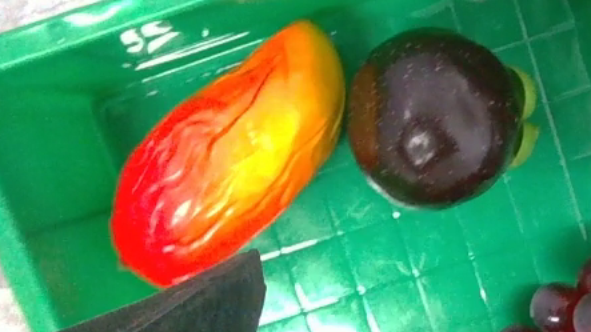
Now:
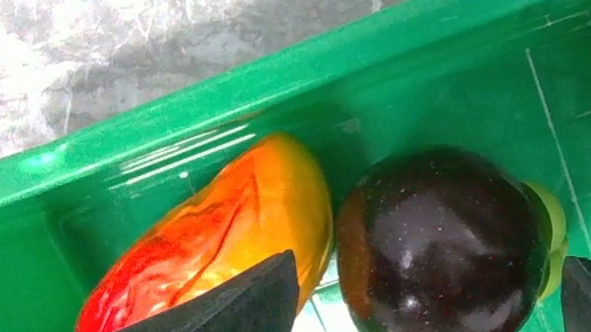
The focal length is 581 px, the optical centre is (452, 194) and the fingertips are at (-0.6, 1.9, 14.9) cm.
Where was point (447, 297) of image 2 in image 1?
[445, 135]
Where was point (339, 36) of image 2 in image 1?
out of view
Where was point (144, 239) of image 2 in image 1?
[187, 99]
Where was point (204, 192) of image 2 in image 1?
[239, 63]
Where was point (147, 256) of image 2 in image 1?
[190, 108]
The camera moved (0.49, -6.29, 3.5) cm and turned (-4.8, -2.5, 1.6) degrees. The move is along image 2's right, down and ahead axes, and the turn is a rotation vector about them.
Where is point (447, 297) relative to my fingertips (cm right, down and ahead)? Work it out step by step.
In image 1: (445, 135)
Lens distortion: small
Without the rotation = (445, 135) rotated by (4.8, 2.5, -1.6) degrees = (468, 85)
Parallax in y = 85 - 297 = -212 px
Pixels from centre = 85 - 194 = -109 px
Depth = (focal length * move down - pixels from centre * move ahead) / parallax = (581 * (-6.29) - (-109) * 3.5) / (-212) = (-3654.49 - (-381.5)) / (-212) = -3272.99 / (-212) = 15.4 cm
Right of the camera = (x - centre x) * depth / focal length = (447 - 452) * 15.4 / 581 = -0.1 cm
Down from the camera = (y - centre y) * depth / focal length = (297 - 194) * 15.4 / 581 = 2.7 cm
Offset = (right, down, depth) - fingertips = (-0.1, 2.7, 15.4) - (-0.6, 1.9, 14.9) = (0.5, 0.8, 0.5) cm
Between the fingers? yes
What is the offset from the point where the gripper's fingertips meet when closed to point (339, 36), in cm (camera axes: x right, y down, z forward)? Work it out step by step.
In image 1: out of view, so can't triangulate
Depth ≈ 13.5 cm
Right of the camera = (x - centre x) * depth / focal length = (339 - 452) * 13.5 / 581 = -2.6 cm
Down from the camera = (y - centre y) * depth / focal length = (36 - 194) * 13.5 / 581 = -3.7 cm
Offset = (right, down, depth) - fingertips = (-2.6, -3.7, 13.5) - (-0.6, 1.9, 14.9) = (-2.0, -5.6, -1.4) cm
Between the fingers? no
